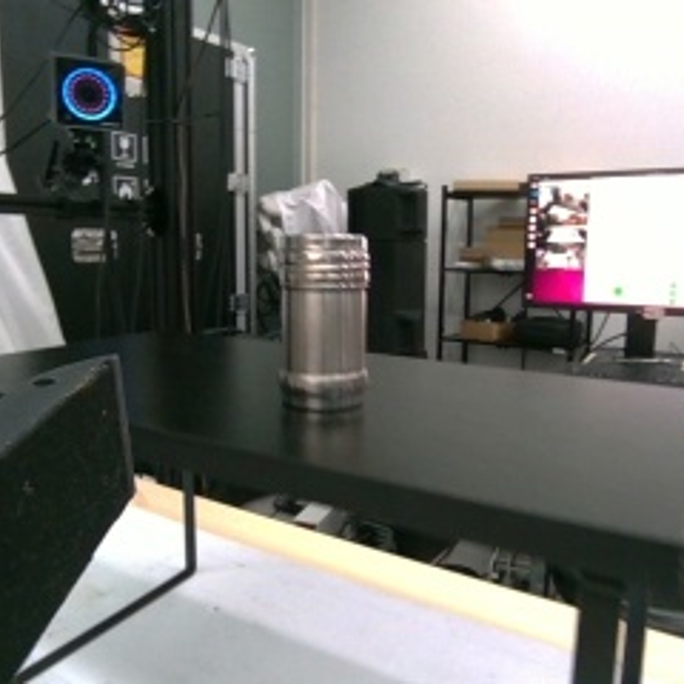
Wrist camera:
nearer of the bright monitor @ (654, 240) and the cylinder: The cylinder
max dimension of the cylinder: 7.8cm
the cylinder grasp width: 3.6cm
